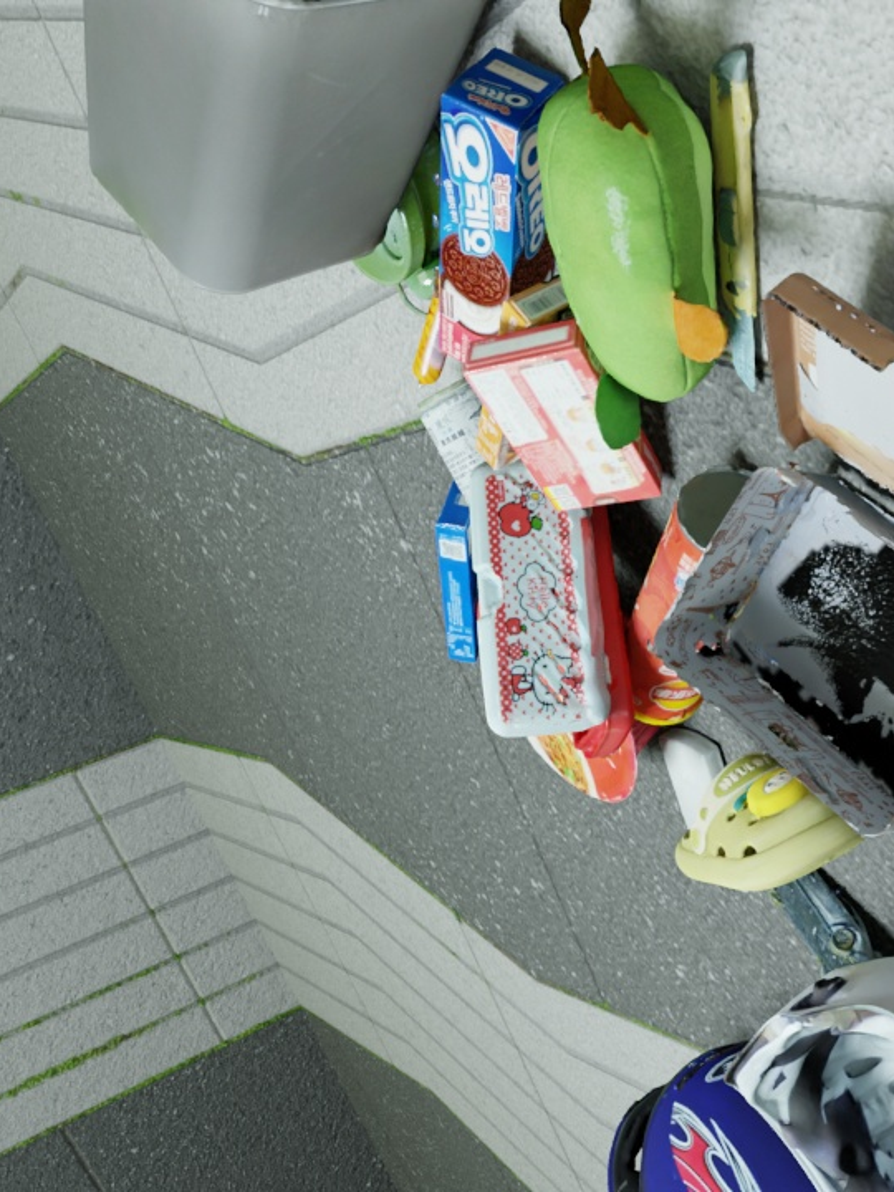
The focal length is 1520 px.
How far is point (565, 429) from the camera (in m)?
0.929
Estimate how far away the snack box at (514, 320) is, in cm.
97.2
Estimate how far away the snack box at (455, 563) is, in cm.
121.0
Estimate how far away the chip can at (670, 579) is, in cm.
97.9
